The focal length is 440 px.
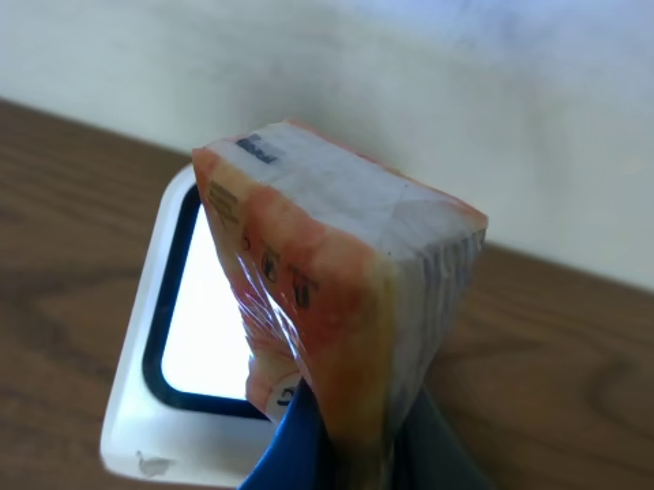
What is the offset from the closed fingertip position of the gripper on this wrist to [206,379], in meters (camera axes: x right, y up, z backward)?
(-0.046, -0.011, -0.059)

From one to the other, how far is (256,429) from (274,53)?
5.97 inches

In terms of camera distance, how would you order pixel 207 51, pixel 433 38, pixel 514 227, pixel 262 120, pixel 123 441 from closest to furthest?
pixel 123 441
pixel 433 38
pixel 207 51
pixel 262 120
pixel 514 227

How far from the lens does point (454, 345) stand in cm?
26.6

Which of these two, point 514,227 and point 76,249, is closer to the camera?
point 76,249

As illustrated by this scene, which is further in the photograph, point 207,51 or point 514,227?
point 514,227

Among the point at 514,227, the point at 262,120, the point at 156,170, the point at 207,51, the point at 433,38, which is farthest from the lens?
the point at 514,227

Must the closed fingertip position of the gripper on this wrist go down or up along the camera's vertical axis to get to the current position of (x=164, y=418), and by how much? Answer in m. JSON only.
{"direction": "down", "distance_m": 0.023}

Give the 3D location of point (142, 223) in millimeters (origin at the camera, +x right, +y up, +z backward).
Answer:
(-99, 12, -244)

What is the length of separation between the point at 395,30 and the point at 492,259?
183 millimetres

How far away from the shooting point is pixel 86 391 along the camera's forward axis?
0.666 feet

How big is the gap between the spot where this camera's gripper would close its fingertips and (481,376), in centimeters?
19.4

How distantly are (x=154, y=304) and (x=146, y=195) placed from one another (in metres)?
0.117

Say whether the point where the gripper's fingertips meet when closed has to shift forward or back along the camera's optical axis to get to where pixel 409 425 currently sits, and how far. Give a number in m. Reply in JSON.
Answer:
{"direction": "back", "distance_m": 0.027}

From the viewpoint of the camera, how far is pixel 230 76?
20.7cm

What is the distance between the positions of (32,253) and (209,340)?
0.127 metres

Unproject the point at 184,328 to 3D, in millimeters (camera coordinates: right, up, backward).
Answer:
(-48, -29, -154)

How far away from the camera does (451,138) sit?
220 millimetres

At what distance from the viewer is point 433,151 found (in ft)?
0.757

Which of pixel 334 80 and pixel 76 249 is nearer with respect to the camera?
pixel 334 80

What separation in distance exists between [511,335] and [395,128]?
15.7 centimetres

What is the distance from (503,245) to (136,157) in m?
0.240

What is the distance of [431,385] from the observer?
0.819 ft

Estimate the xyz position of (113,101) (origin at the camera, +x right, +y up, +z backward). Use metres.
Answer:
(-0.109, 0.074, -0.232)

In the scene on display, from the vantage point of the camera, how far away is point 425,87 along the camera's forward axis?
0.196 m

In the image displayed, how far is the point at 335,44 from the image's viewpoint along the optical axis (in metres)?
0.184

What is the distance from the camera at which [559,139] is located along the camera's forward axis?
0.210 metres
